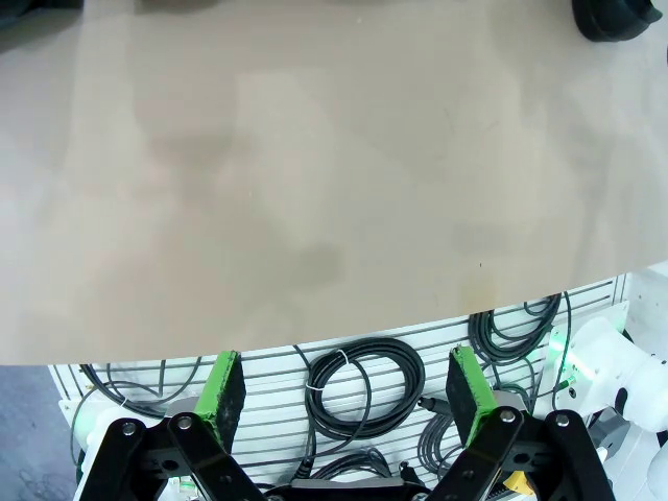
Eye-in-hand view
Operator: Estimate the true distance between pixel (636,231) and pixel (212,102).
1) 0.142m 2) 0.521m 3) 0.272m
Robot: 2
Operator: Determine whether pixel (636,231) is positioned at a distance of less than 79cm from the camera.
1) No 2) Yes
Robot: 2
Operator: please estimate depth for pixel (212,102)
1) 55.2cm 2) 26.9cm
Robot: 2
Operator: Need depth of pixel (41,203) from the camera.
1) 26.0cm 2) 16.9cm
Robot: 1
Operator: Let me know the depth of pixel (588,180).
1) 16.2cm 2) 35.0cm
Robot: 2
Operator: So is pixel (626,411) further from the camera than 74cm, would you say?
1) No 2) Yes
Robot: 1
